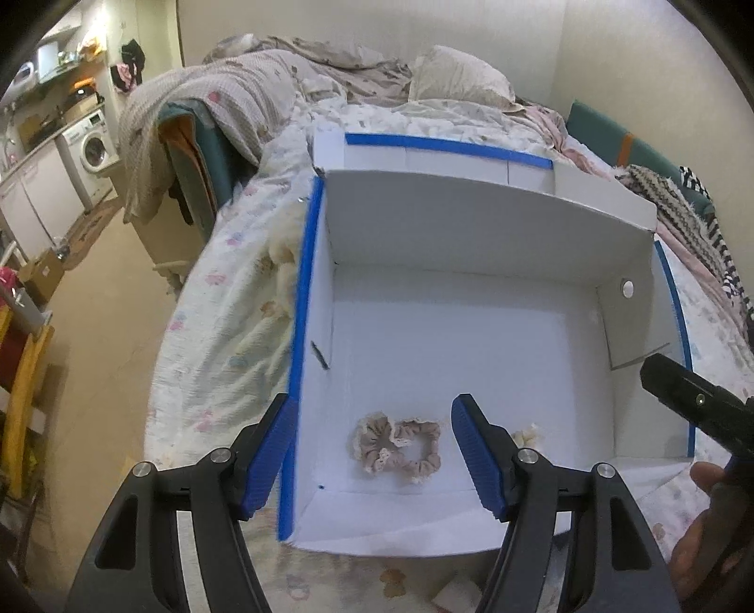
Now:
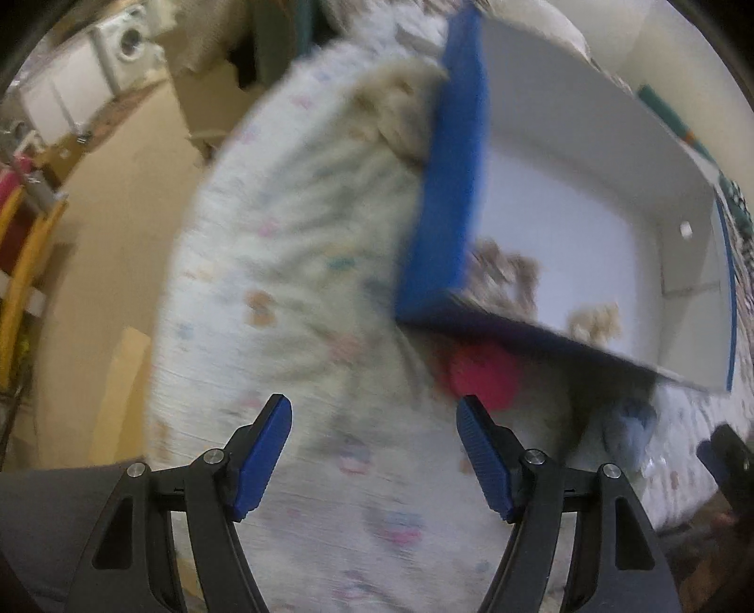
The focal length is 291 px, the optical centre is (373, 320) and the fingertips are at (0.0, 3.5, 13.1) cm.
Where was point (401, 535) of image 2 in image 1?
out of view
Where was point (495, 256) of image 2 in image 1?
[385, 428]
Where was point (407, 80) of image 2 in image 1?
[291, 247]
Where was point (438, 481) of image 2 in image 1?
[365, 606]
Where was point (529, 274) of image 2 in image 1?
[429, 430]
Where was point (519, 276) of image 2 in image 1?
[418, 434]
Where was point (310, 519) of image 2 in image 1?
out of view
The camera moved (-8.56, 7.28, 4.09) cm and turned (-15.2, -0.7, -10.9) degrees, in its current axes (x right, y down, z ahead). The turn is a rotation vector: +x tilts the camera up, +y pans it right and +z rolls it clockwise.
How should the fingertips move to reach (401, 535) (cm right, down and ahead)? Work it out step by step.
Same point in image 1: out of view, so can't triangulate
Depth ~ 14.4 cm
Right of the camera ~ 1.7 cm
Down from the camera ~ 13.3 cm
Offset = (right, down, depth) - fingertips = (1.7, 13.3, 14.4) - (0.0, 3.5, 13.1) = (1.7, 9.8, 1.3) cm
Between the fingers? no
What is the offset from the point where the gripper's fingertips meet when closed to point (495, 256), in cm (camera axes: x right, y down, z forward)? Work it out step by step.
Same point in image 1: (385, 428)
Lens distortion: too large to triangulate
Depth ~ 19.7 cm
Right of the camera ~ 8.9 cm
Down from the camera ~ -4.7 cm
Offset = (right, down, depth) - fingertips = (8.9, -4.7, 19.7) - (0.0, 3.5, 13.1) = (8.9, -8.2, 6.6) cm
Between the fingers? no
